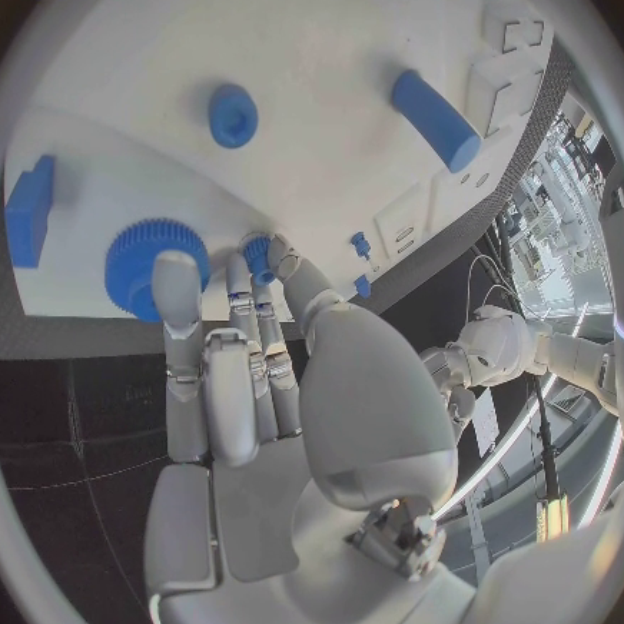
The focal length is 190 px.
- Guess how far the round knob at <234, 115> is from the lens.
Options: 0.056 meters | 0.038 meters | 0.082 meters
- 0.038 meters
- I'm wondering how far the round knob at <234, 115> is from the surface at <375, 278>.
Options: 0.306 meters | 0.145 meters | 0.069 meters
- 0.306 meters
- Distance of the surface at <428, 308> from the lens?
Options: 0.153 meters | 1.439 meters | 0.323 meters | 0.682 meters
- 0.682 meters
